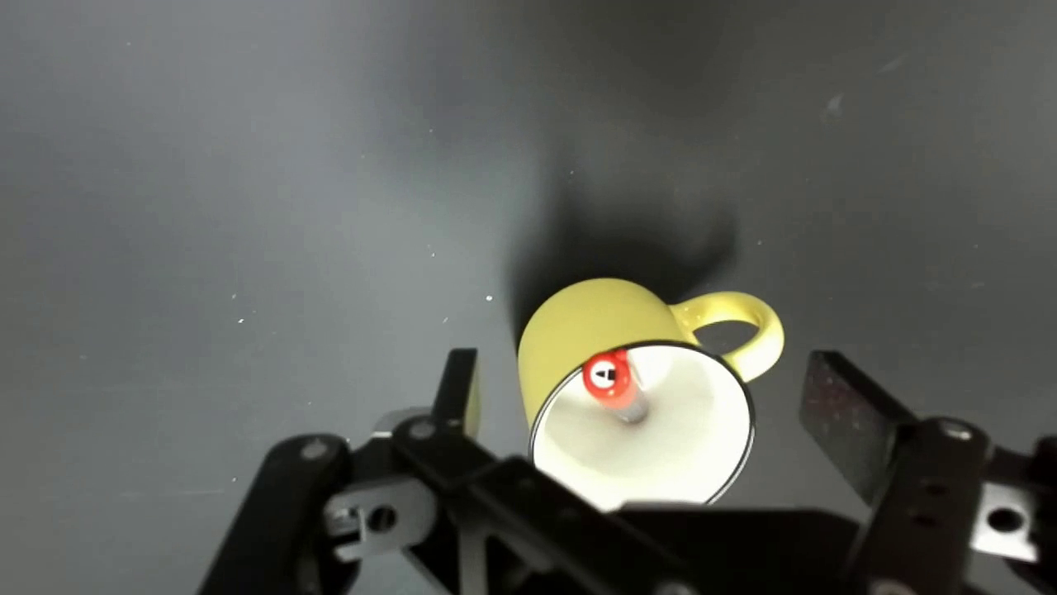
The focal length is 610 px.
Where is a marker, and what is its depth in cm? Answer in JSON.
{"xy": [611, 383], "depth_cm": 21.5}
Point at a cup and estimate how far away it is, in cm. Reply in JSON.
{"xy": [662, 459], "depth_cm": 27.7}
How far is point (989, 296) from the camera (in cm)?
35.6
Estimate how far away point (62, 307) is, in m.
0.279
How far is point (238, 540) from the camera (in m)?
0.086
